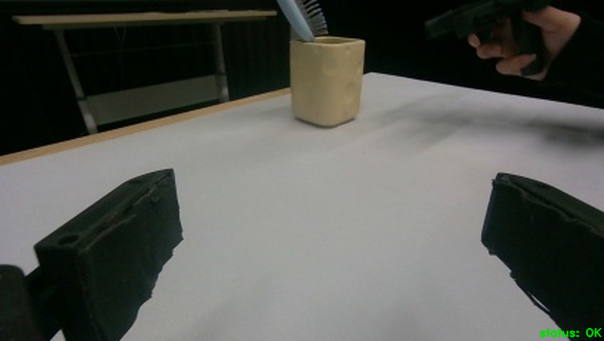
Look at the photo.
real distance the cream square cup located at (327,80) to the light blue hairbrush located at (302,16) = 89 mm
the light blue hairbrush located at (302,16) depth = 399 mm
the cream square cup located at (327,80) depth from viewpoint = 400 mm
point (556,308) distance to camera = 71 mm
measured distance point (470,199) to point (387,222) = 90 mm
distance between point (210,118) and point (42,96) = 1584 mm
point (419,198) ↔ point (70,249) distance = 269 mm
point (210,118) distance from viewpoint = 478 mm
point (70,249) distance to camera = 55 mm
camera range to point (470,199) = 278 mm
